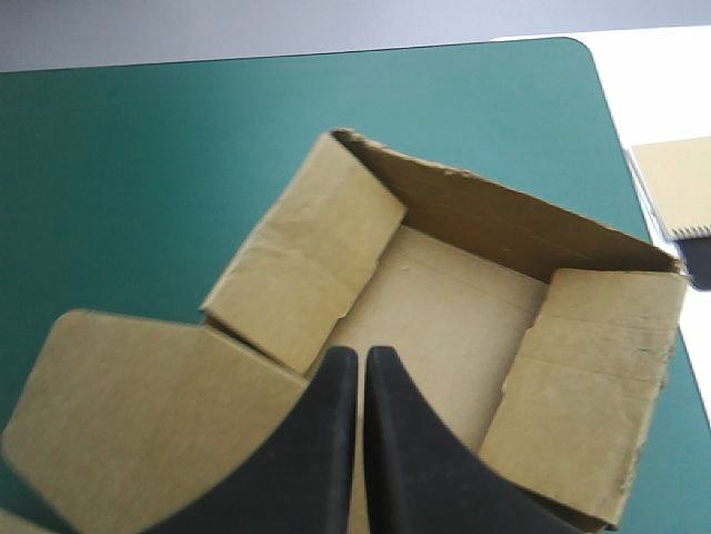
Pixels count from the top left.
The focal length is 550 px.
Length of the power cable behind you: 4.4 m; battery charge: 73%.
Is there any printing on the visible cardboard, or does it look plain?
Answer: The cardboard looks plain brown, with a few crease lines and no visible printing.
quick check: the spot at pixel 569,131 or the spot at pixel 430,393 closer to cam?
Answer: The spot at pixel 430,393
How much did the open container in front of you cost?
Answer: I can't tell its price from the photo.
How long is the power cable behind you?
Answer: The power cable behind me is 4.4 m long.
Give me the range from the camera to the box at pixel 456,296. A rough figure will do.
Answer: 50 centimeters
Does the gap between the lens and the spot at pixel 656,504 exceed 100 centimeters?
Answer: Nope
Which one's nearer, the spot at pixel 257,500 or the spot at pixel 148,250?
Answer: The spot at pixel 257,500
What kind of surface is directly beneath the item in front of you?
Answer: A dark green mat
